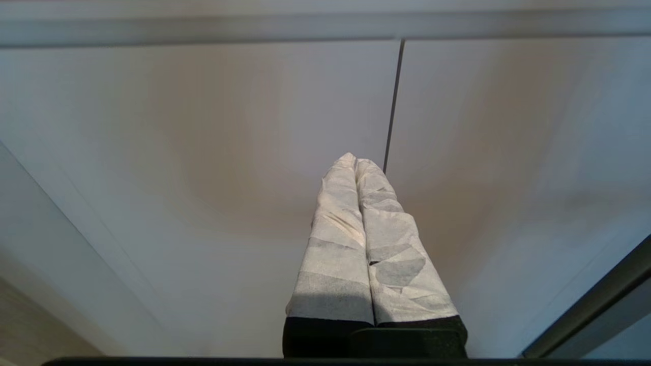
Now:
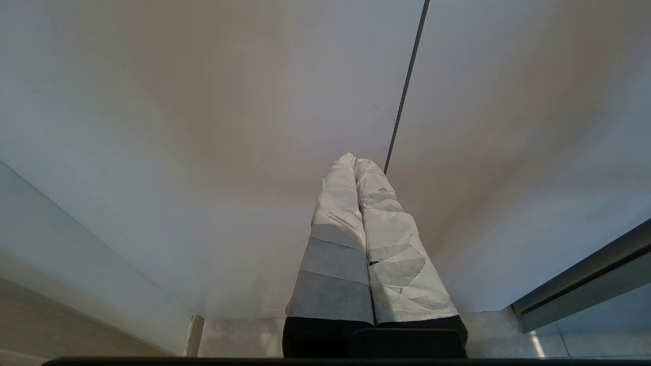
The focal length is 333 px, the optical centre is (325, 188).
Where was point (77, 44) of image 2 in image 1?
[135, 99]
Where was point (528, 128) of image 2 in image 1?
[497, 162]
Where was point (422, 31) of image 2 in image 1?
[400, 86]
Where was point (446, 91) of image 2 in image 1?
[424, 132]
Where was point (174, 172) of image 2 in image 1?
[196, 206]
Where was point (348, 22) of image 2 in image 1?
[342, 80]
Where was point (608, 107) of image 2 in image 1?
[559, 144]
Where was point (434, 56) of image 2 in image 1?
[411, 105]
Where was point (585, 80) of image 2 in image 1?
[535, 121]
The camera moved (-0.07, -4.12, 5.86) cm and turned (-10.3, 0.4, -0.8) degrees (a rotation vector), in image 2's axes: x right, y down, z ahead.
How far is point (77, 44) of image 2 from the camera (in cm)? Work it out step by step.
Same point in image 1: (135, 99)
Lens distortion: small
Corrected for the turn = (135, 99) rotated by (10.3, -0.4, 0.8) degrees = (120, 27)
Parallax in x = 120 - 77 = 43 px
Pixels from centre = 120 - 325 = -205 px
Depth = (focal length * move right - pixels from centre * move ahead) / parallax = (333 * (-0.07) - (-205) * 5.86) / 43 = (-23.31 - (-1201.3)) / 43 = 1177.99 / 43 = 27.4 cm
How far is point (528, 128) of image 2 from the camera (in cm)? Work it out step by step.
Same point in image 1: (497, 162)
Lens distortion: small
Corrected for the turn = (497, 162) rotated by (10.3, -0.4, 0.8) degrees = (500, 103)
Parallax in x = 500 - 528 = -28 px
Pixels from centre = 500 - 325 = 175 px
Depth = (focal length * move right - pixels from centre * move ahead) / parallax = (333 * (-0.07) - 175 * 5.86) / (-28) = (-23.31 - 1025.5) / (-28) = -1048.81 / (-28) = 37.5 cm
